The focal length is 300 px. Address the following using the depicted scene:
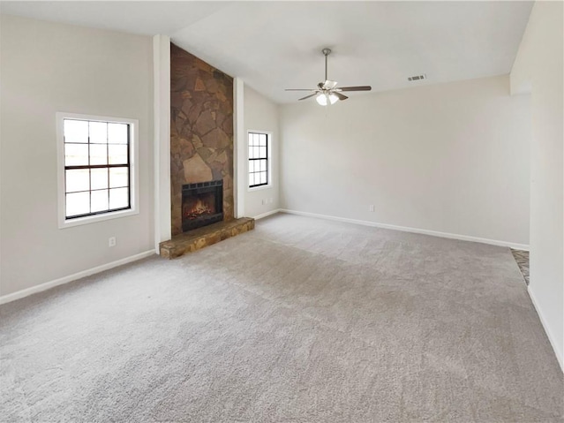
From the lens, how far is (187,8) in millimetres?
3721

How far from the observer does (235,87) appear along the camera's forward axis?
20.4 feet

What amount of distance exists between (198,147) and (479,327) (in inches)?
190

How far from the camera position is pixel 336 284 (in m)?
3.73

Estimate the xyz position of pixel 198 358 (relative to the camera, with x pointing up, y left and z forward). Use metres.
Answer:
(-1.14, 0.65, 2.36)

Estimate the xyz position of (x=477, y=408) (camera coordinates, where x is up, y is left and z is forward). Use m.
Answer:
(-1.22, -1.21, 1.89)

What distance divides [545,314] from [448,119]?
390cm

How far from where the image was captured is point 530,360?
2.33 metres

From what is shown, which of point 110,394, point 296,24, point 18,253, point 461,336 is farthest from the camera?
point 296,24

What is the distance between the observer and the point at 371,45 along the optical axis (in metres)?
4.40

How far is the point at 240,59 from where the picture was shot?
17.3ft

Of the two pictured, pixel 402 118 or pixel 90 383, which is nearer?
pixel 90 383

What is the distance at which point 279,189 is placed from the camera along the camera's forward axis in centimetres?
809

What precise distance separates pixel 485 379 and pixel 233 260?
3275mm

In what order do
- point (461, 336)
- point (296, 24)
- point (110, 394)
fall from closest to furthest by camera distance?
point (110, 394)
point (461, 336)
point (296, 24)

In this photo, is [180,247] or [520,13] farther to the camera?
[180,247]

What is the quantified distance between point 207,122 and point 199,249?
2372 millimetres

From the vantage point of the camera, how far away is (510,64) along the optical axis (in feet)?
15.2

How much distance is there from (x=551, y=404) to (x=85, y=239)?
15.6 feet

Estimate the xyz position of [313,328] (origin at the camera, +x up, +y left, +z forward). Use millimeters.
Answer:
(-1070, -292, 2787)

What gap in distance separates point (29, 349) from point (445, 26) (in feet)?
17.9

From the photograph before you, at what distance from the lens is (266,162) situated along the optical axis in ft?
25.5
